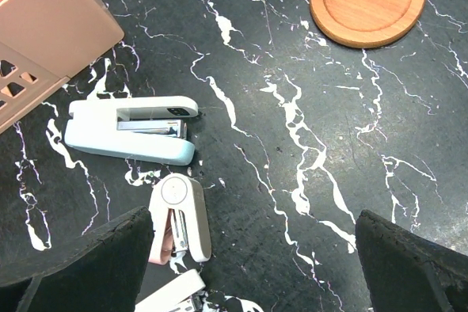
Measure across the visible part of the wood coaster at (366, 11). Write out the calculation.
Actual span ≈ 8.3 cm
Opposite edges: (312, 14), (420, 14)
Span in the image = 420 − 312 = 108 px
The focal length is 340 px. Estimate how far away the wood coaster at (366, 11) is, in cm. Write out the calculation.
Distance = focal length × actual span ÷ span in the image = 340 × 8.3 ÷ 108 = 26.1 cm
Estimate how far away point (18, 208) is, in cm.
29.4
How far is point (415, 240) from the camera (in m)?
0.106
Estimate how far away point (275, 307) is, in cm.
24.9
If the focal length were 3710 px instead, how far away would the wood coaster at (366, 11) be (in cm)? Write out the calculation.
Distance = focal length × actual span ÷ span in the image = 3710 × 8.3 ÷ 108 = 285.1 cm
